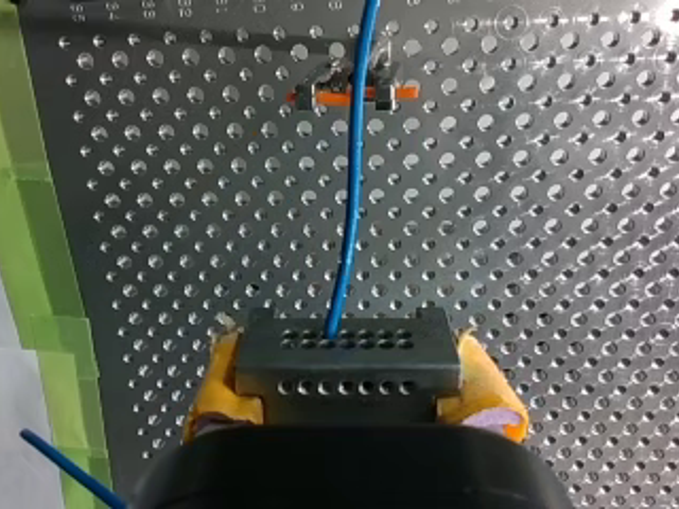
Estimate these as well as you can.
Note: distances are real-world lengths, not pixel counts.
Find the distance between the spot at pixel 527,179 and the spot at pixel 410,247. Answer: 7.6 cm
How far does the camera sit from the spot at pixel 310,225? Answer: 38.2 cm
Checking: how far is the spot at pixel 217,71 from my camera right now? Answer: 35.3 cm
Going by depth from the camera, is the spot at pixel 563,94 the nearer one relative to the spot at pixel 584,423? True or false? Answer: true
I want to know how far the spot at pixel 584,423 is from the spot at pixel 310,225. Answer: 22.1 cm
What is the distance between the spot at pixel 117,58 and the spot at pixel 217,71, measured point to point? Answer: 5.6 cm
In this picture, how far from the camera is the spot at pixel 117,58? Answer: 35.5 cm
The spot at pixel 527,179 is how far from the camera? Answer: 36.1 cm
